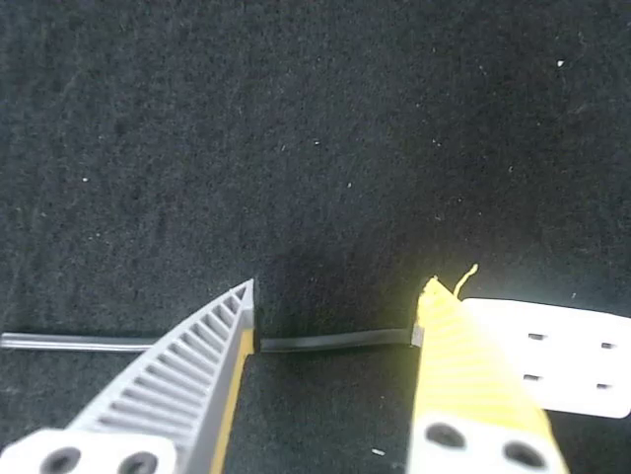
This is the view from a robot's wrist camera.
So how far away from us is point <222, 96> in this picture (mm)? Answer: 149 mm
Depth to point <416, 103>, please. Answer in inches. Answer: 6.1 in
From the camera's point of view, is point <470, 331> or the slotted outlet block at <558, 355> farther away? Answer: the slotted outlet block at <558, 355>
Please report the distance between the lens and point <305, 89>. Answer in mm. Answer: 152 mm
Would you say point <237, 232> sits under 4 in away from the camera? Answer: no
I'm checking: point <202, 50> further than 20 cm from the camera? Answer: no
